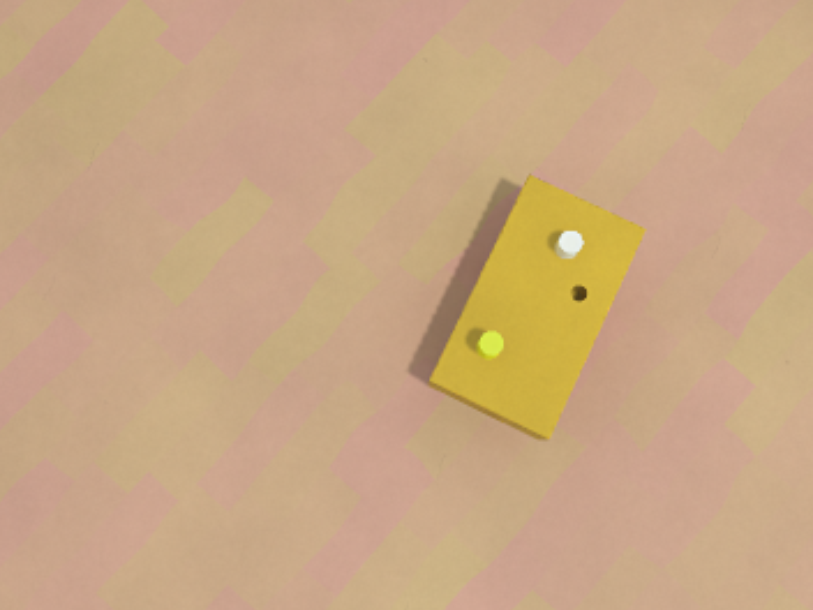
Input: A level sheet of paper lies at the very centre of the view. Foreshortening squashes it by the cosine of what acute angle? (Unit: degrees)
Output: 8
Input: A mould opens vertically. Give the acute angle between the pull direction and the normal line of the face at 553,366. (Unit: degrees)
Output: 0
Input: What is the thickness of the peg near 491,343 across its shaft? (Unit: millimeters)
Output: 7
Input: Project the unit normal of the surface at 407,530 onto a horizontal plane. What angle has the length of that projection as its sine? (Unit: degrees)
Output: 0
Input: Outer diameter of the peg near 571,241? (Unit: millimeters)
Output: 7
